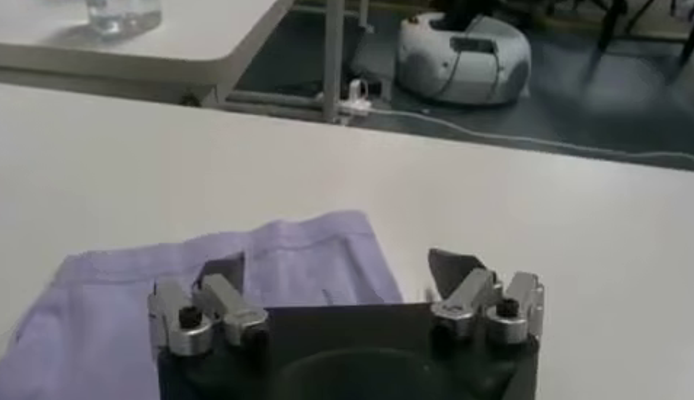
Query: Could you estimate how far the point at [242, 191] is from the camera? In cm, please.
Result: approximately 28.0 centimetres
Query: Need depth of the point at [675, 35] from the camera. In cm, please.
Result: approximately 285.8 centimetres
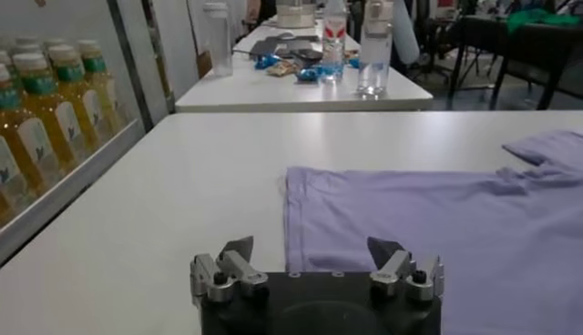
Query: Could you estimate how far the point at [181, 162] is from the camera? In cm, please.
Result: approximately 44.4 centimetres
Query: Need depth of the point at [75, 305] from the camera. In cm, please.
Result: approximately 24.5 centimetres
